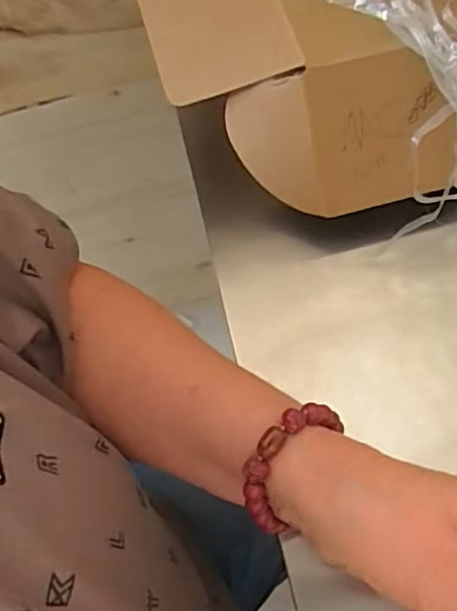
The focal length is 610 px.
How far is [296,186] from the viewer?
0.363m

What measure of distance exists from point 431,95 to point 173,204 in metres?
0.589

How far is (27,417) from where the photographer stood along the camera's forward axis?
0.832 ft

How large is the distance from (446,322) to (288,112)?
0.150 meters

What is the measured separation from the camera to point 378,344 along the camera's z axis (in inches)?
13.48

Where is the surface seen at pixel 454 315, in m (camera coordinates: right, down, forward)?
(0.136, 0.006, 0.346)

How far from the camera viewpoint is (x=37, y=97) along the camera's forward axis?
69.3 centimetres

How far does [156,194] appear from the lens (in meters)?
0.877

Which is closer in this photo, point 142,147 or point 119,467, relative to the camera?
point 119,467

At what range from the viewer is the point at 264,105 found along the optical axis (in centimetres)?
34.8

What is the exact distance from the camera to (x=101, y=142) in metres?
0.799

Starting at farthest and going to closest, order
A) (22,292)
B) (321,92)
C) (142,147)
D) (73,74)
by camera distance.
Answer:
1. (142,147)
2. (73,74)
3. (321,92)
4. (22,292)

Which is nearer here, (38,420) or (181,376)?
(38,420)

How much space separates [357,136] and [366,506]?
0.684 feet

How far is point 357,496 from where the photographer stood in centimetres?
23.0

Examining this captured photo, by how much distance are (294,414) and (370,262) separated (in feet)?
0.493

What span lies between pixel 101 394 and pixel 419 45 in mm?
245

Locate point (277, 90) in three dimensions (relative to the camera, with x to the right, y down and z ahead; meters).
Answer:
(0.029, -0.115, 0.336)

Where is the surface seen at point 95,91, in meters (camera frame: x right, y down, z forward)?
(-0.133, -0.224, 0.694)

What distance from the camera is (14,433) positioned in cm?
24.3

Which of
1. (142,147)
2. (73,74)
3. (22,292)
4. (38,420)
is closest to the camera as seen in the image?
(38,420)

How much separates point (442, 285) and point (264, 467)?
0.573 ft

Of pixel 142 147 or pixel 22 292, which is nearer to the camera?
pixel 22 292
